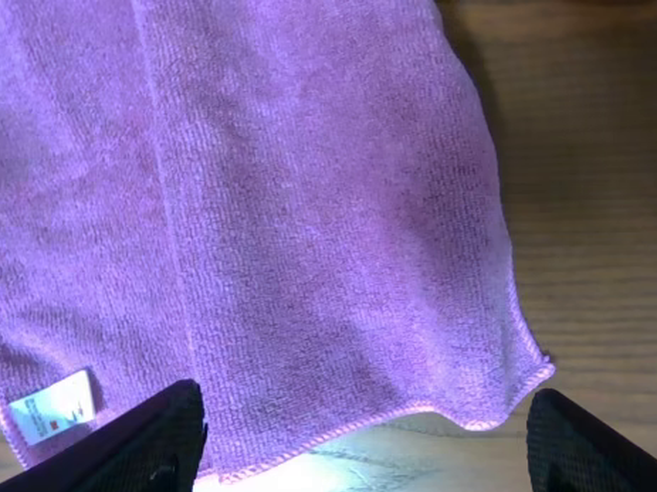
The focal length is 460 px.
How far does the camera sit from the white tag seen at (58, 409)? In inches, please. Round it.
Approximately 8in

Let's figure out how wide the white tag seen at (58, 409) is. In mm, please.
Approximately 20mm

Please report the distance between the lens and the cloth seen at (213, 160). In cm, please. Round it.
Approximately 18cm

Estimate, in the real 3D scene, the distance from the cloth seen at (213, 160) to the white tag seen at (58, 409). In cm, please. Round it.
Approximately 13cm

